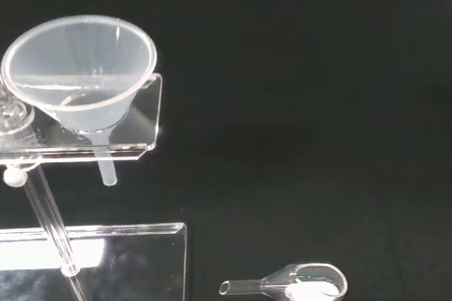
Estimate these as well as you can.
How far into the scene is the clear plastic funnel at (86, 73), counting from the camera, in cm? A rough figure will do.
Somewhere near 37 cm.
